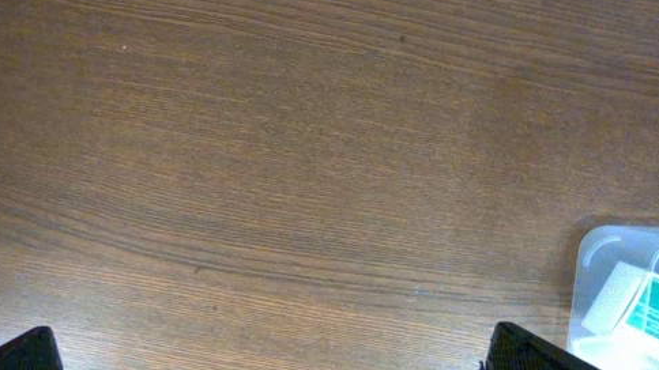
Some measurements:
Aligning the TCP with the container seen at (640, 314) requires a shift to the right.
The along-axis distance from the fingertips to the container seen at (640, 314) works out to 15 centimetres.
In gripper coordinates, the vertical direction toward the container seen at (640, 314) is down.
